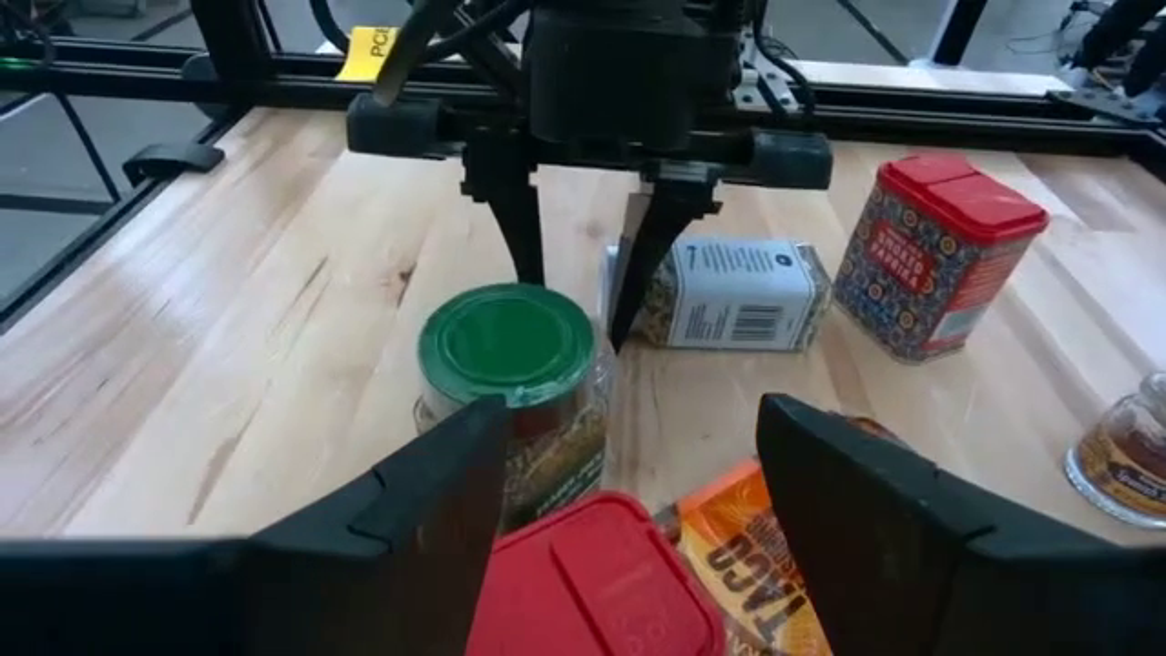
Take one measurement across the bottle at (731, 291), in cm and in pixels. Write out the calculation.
Physical size ≈ 5.4 cm
Endpoints: (729, 348), (734, 239)
Apparent size = √((734 − 729)² + (348 − 239)²) = 109 px
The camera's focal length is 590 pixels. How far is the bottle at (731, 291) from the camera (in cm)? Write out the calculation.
Depth = focal length × physical size ÷ apparent size = 590 × 5.4 ÷ 109 = 29.2 cm
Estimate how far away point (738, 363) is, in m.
0.293
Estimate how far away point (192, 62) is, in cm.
46.7
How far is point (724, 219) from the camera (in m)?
0.389
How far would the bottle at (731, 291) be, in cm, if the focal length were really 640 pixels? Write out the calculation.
Depth = focal length × physical size ÷ apparent size = 640 × 5.4 ÷ 109 = 31.7 cm
